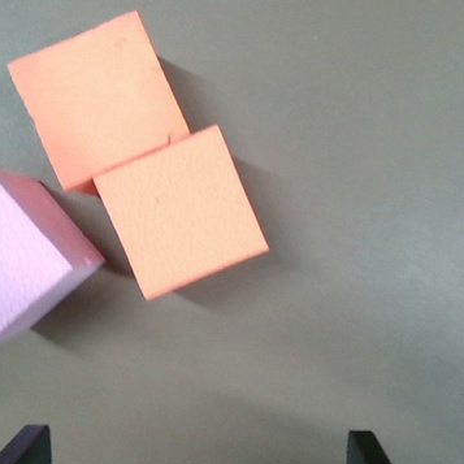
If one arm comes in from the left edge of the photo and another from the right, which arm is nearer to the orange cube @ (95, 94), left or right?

left

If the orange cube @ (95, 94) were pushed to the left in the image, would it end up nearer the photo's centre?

no

